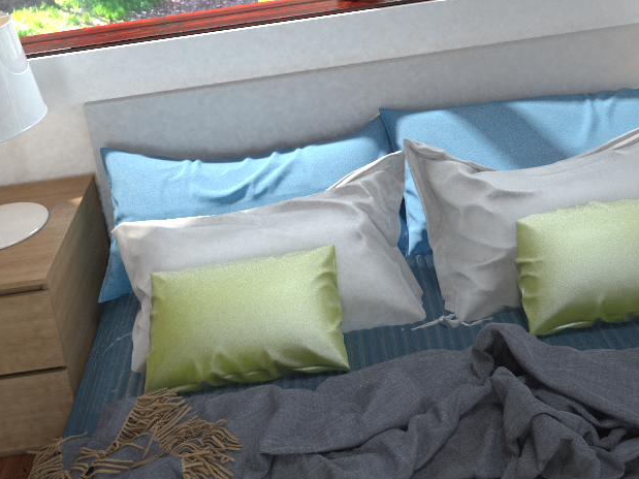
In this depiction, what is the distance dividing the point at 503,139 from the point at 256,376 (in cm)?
99

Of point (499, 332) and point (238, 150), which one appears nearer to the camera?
point (499, 332)

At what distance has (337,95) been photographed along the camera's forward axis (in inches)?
108

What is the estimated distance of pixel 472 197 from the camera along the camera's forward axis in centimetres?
233

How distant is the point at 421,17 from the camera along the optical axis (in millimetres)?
2671

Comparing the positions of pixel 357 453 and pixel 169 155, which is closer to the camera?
pixel 357 453

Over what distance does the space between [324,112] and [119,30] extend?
71cm

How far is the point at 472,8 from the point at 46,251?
140 cm

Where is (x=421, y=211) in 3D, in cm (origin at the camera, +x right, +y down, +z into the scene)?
(29, -8, 258)

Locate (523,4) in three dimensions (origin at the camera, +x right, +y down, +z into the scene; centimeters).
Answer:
(62, -70, 266)

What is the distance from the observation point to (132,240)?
98.4 inches

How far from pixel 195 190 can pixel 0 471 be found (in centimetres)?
87

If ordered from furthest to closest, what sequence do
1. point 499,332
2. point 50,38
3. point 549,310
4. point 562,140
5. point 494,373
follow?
1. point 50,38
2. point 562,140
3. point 549,310
4. point 499,332
5. point 494,373

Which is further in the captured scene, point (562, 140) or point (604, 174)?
point (562, 140)

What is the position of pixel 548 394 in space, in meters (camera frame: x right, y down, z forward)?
(0.42, 0.28, 1.79)

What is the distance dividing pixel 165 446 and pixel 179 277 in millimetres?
453

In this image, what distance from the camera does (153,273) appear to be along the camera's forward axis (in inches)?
92.8

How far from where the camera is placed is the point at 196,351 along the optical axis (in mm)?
2159

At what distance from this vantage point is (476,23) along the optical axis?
2689 mm

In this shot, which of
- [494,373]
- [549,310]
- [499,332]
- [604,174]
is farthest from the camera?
[604,174]

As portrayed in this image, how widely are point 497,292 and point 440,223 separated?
25cm

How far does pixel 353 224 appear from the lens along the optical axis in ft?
7.73

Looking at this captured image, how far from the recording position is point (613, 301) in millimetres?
2141
